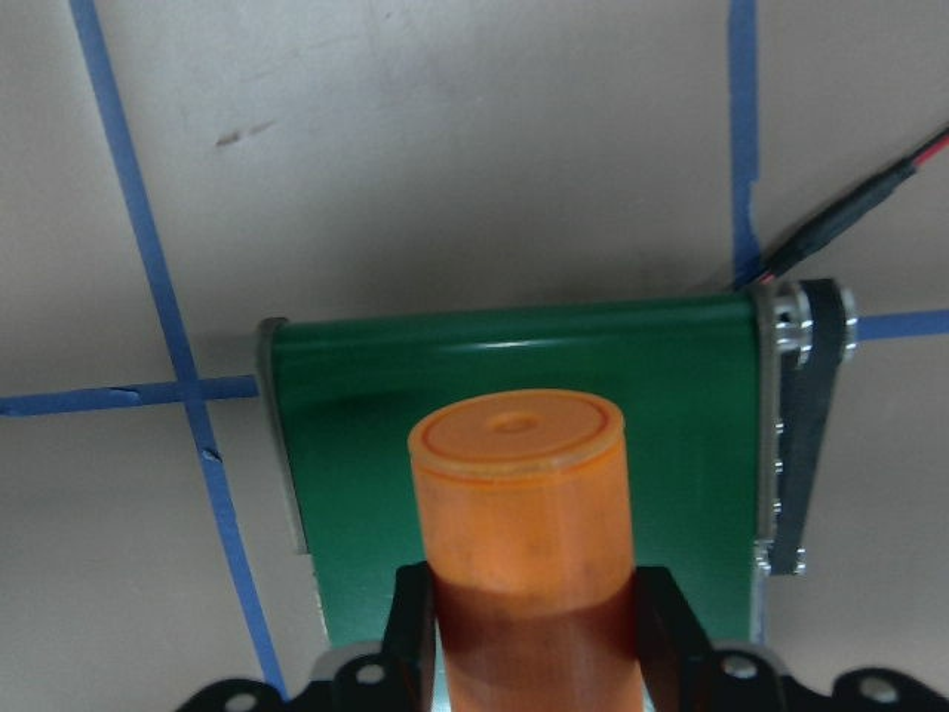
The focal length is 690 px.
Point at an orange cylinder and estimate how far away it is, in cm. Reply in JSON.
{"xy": [522, 481], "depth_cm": 12.8}
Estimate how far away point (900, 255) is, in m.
0.260
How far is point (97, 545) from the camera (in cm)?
33.8
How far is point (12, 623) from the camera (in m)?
0.361
